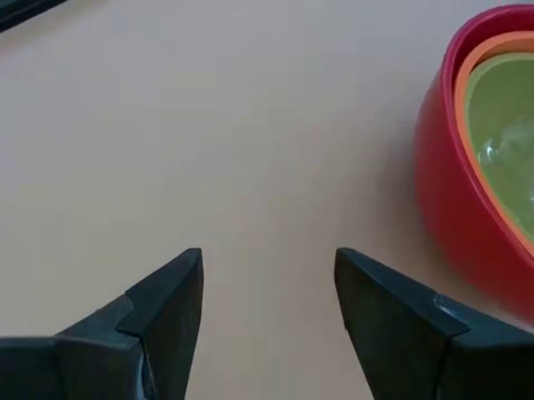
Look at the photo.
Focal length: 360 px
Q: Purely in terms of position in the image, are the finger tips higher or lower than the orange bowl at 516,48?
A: lower
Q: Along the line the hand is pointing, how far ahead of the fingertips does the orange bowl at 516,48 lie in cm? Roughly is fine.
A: roughly 21 centimeters
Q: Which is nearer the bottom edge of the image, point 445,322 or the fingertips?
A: point 445,322
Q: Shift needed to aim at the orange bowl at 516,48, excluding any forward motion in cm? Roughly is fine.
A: 21 centimeters to the right and 8 centimeters up
